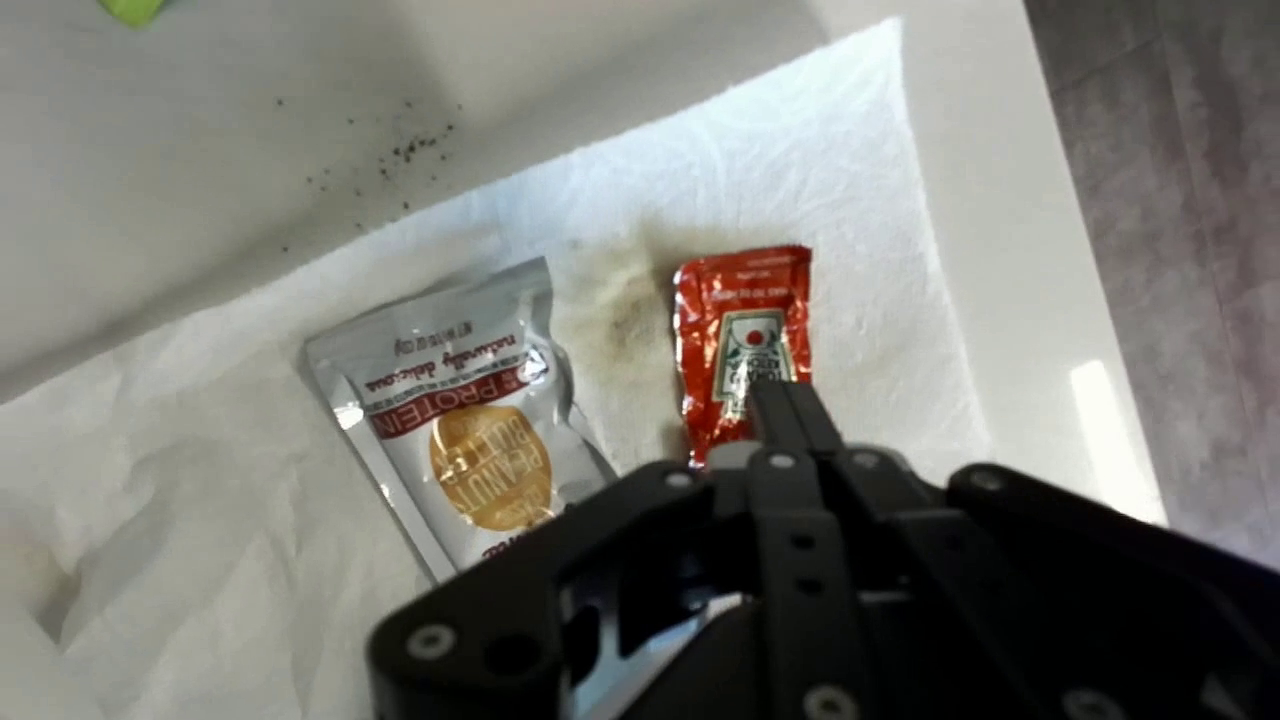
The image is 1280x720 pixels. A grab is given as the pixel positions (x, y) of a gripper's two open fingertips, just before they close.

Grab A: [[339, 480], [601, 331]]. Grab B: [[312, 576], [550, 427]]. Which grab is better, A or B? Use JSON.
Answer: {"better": "A", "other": "slips"}

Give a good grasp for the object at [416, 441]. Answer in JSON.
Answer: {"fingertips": [[339, 481], [616, 365]]}

